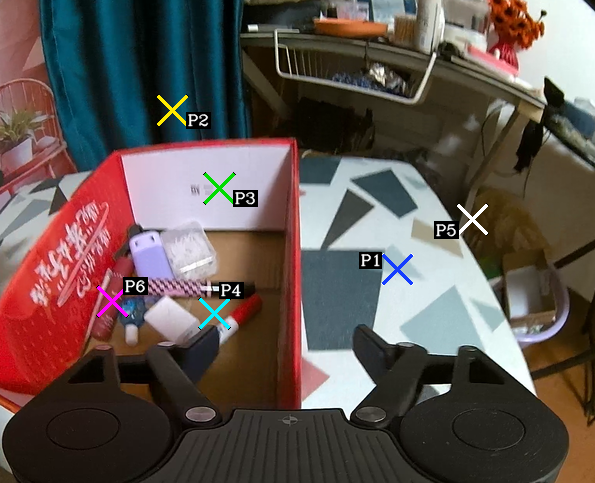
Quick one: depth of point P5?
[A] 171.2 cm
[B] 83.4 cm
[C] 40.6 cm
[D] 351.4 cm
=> B
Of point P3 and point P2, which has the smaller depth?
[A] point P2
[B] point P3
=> B
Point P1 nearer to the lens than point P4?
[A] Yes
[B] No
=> B
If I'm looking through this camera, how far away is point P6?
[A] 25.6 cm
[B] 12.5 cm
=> A
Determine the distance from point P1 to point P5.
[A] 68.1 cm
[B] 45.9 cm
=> A
